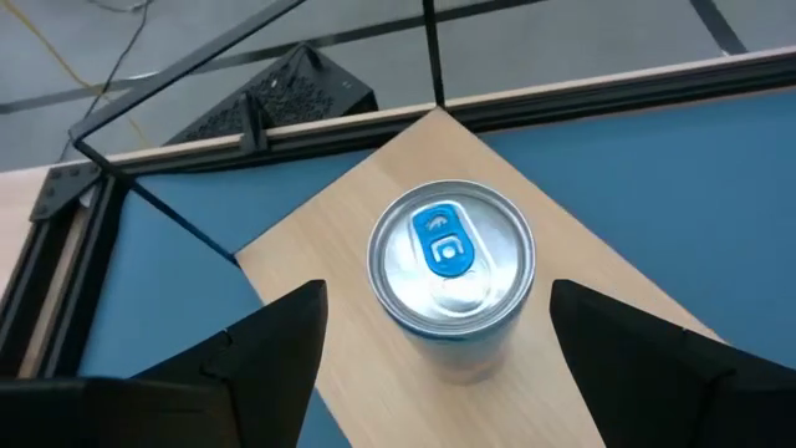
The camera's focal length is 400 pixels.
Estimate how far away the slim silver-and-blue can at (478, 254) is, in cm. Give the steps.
Physical size ≈ 5.7 cm
Edge pixels: (400, 325), (523, 215)
Size in pixels = √((523 - 400)² + (325 - 215)²) = 165 px
Distance from the camera = focal length × physical size / size in pixels = 400 × 5.7 / 165 = 13.8 cm
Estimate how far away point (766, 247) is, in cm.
29.0
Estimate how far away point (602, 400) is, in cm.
8.4
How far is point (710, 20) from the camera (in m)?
1.395
